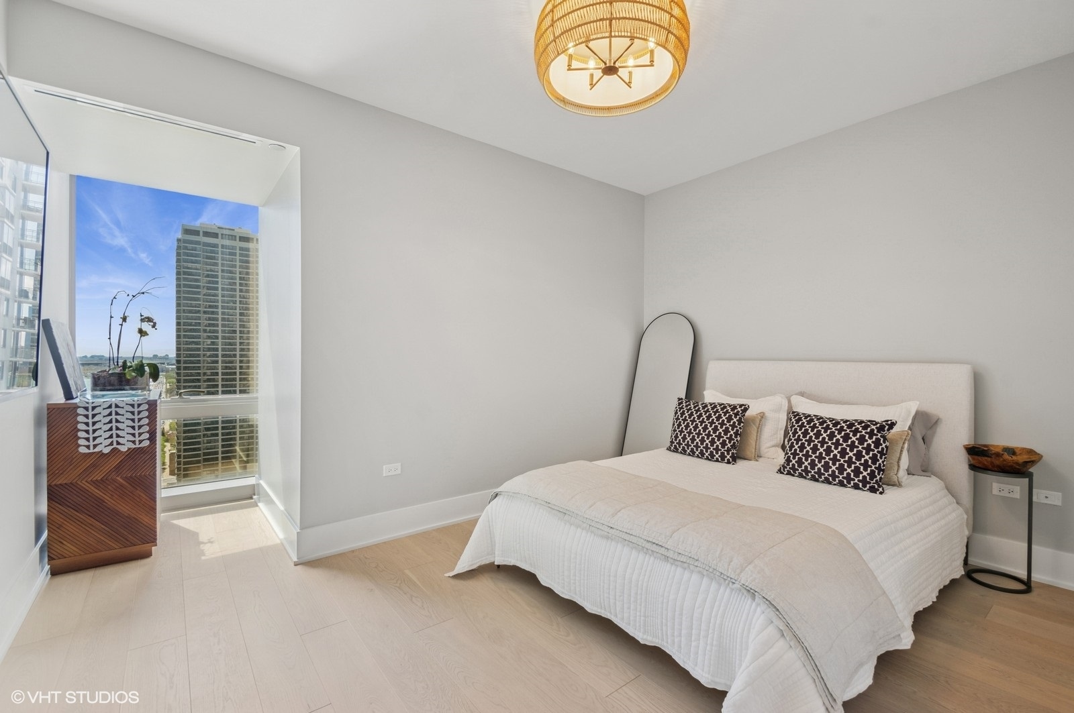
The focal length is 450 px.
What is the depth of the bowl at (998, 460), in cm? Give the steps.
Edges: (965, 451), (1042, 457)
True size: about 41.0 cm
Size in the image = sqrt((1042 - 965)^2 + (457 - 451)^2) = 77 px
Depth = focal length * true size / size in the image = 450 * 41.0 / 77 = 239.6 cm
